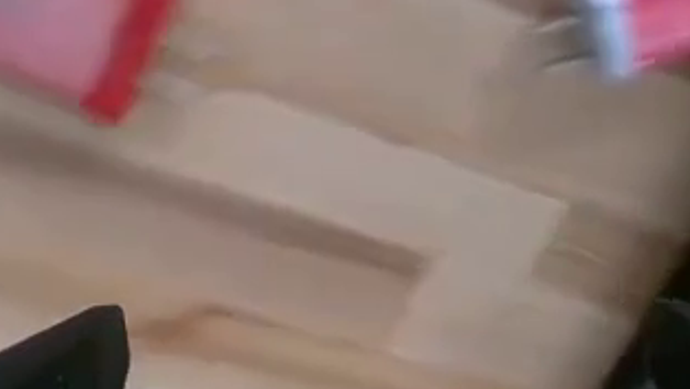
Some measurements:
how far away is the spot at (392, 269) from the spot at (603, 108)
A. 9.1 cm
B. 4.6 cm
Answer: A
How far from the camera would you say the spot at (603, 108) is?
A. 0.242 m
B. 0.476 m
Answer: A
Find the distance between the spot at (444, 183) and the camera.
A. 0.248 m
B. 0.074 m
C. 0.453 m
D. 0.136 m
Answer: A
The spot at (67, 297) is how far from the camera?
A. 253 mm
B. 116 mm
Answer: A
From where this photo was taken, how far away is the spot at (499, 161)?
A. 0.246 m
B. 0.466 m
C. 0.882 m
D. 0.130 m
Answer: A
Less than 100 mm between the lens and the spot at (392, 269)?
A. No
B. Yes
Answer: A
